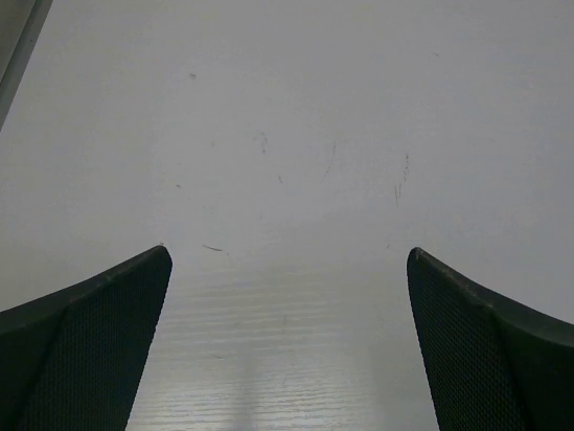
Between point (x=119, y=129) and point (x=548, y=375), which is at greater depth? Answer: Point (x=119, y=129).
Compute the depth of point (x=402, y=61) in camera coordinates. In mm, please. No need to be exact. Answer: 341mm.
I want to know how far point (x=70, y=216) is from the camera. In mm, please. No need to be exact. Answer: 282mm.
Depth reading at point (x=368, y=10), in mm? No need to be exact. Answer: 379mm.
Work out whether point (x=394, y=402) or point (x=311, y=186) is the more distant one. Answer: Point (x=311, y=186).
